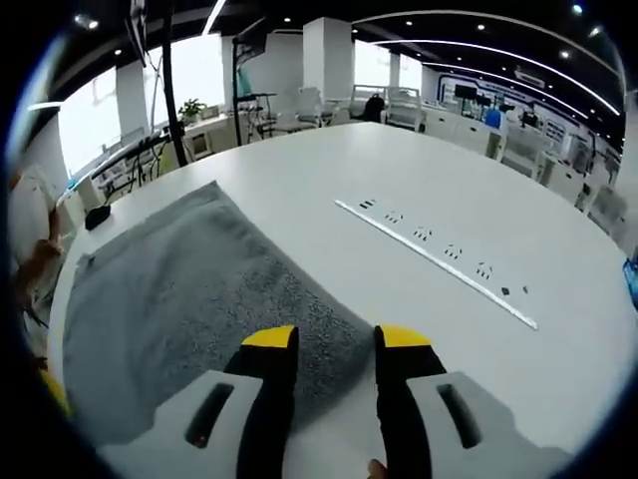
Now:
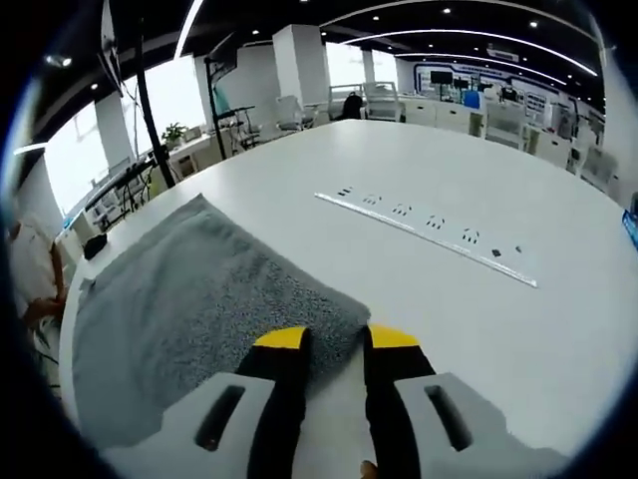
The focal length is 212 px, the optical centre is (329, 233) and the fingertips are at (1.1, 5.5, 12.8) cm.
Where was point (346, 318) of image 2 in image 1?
[362, 341]
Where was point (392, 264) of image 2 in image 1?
[407, 290]
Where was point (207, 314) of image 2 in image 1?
[217, 320]
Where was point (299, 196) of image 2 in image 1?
[315, 199]
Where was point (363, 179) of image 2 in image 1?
[380, 189]
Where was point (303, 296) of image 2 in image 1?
[322, 313]
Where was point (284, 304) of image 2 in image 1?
[300, 320]
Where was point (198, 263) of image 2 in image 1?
[209, 260]
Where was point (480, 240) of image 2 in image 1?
[493, 277]
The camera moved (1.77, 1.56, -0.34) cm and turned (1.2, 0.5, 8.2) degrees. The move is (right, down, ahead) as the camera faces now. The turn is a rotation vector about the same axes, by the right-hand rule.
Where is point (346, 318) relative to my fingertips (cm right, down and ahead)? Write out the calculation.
In image 1: (362, 341)
Lens distortion: too large to triangulate
Depth by eye ≈ 13.1 cm
Right of the camera ≈ 1.1 cm
Down from the camera ≈ 5.6 cm
From the fingertips = (right, down, depth) − fingertips = (1.1, 5.6, 13.1) − (1.1, 5.5, 12.8) = (0.0, 0.1, 0.3) cm
Between the fingers? yes
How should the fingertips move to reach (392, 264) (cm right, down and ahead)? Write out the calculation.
In image 1: (407, 290)
Lens distortion: too large to triangulate
Depth by eye ≈ 16.8 cm
Right of the camera ≈ 5.1 cm
Down from the camera ≈ 2.6 cm
From the fingertips = (right, down, depth) − fingertips = (5.1, 2.6, 16.8) − (1.1, 5.5, 12.8) = (4.0, -2.9, 4.0) cm
Between the fingers? no
